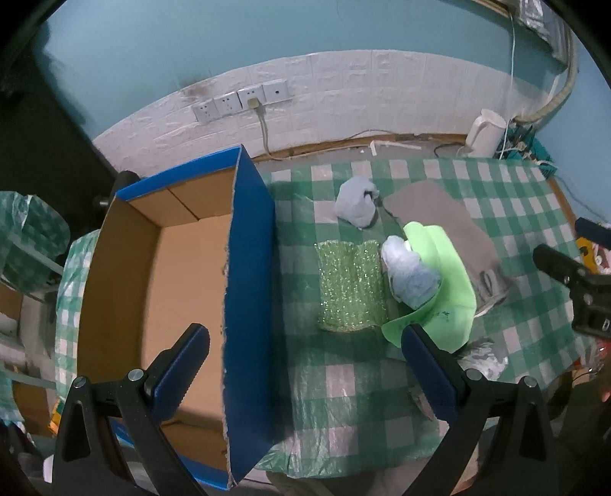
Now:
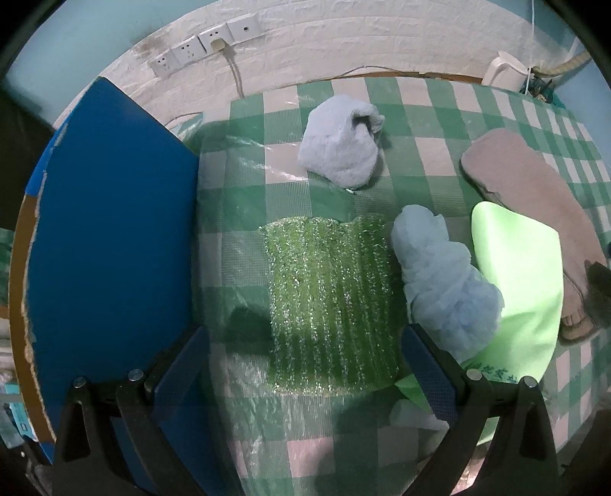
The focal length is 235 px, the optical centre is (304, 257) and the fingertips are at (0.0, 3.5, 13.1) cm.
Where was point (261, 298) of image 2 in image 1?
[314, 280]
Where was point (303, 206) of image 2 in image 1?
[335, 235]
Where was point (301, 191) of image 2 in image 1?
[334, 228]
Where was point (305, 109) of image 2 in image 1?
[336, 181]
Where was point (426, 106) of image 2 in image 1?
[405, 178]
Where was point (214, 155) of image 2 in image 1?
[283, 202]
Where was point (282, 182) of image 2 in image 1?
[324, 222]
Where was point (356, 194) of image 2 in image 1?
[363, 230]
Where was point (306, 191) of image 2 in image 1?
[337, 228]
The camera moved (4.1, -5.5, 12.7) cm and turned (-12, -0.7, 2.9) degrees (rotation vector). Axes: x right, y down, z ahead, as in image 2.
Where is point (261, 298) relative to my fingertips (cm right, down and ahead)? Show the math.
In image 1: (314, 280)
Lens distortion: small
With the camera's turn undone = (314, 280) rotated by (12, 0.7, -2.9) degrees = (317, 230)
Disparity in y = 230 − 298 = -68 px
Pixels from centre = 230 − 257 = -27 px
Depth = (focal length × move down − pixels from centre × move ahead) / disparity = (235 × (-5.5) − (-27) × 12.7) / (-68) = (-1292.5 − (-342.9)) / (-68) = -949.6 / (-68) = 14.0 cm
Right of the camera = (x − centre x) × depth / focal length = (261 − 304) × 14.0 / 235 = -2.6 cm
Down from the camera = (y − centre y) × depth / focal length = (298 − 257) × 14.0 / 235 = 2.4 cm
Offset = (right, down, depth) − fingertips = (-2.6, 2.4, 14.0) − (0.0, 3.5, 13.1) = (-2.6, -1.1, 0.9) cm
Between the fingers? maybe
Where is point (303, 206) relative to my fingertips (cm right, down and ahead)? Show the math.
In image 1: (335, 235)
Lens distortion: small
With the camera's turn undone = (335, 235) rotated by (12, 0.7, -2.9) degrees = (337, 182)
Disparity in x = 337 − 303 = 34 px
Pixels from centre = 337 − 304 = 33 px
Depth = (focal length × move right − pixels from centre × move ahead) / disparity = (235 × 4.1 − 33 × 12.7) / 34 = (963.5 − 419.1) / 34 = 544.4 / 34 = 16.0 cm
Right of the camera = (x − centre x) × depth / focal length = (303 − 304) × 16.0 / 235 = -0.1 cm
Down from the camera = (y − centre y) × depth / focal length = (206 − 257) × 16.0 / 235 = -3.5 cm
Offset = (right, down, depth) − fingertips = (-0.1, -3.5, 16.0) − (0.0, 3.5, 13.1) = (-0.1, -7.0, 2.9) cm
Between the fingers? no
